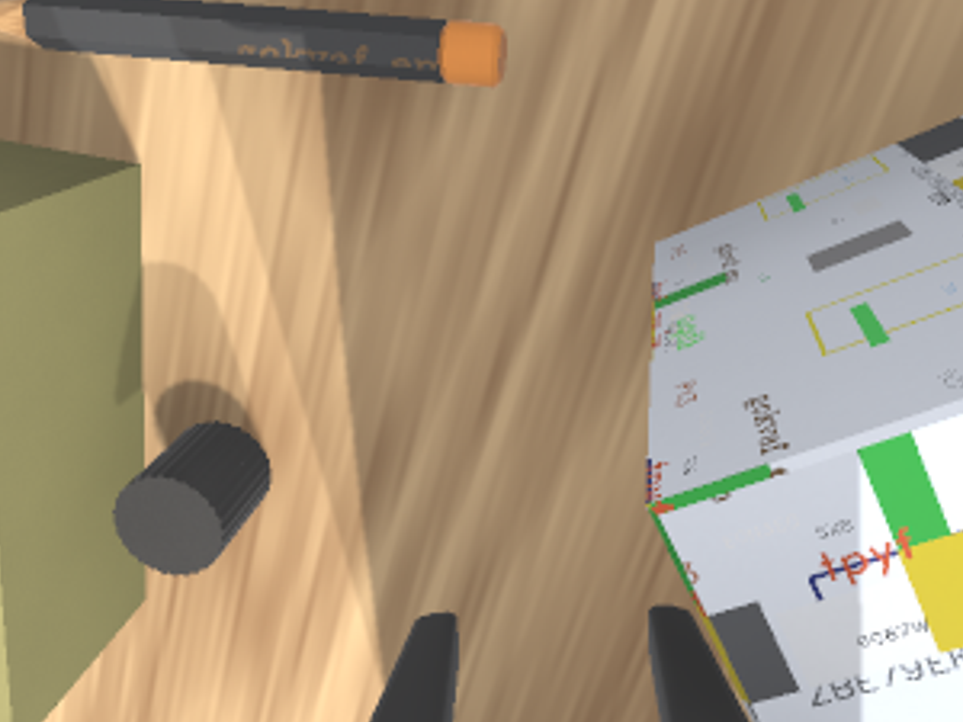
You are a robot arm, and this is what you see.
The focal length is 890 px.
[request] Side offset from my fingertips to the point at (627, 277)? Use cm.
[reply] right 1.4cm
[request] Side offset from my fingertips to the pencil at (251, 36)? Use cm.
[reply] left 4.6cm
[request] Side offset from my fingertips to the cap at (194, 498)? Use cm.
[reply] left 6.2cm
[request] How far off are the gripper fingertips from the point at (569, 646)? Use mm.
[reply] 90mm
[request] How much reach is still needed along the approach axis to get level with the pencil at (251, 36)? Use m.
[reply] 0.067m
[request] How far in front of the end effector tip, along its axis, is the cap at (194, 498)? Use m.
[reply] 0.054m
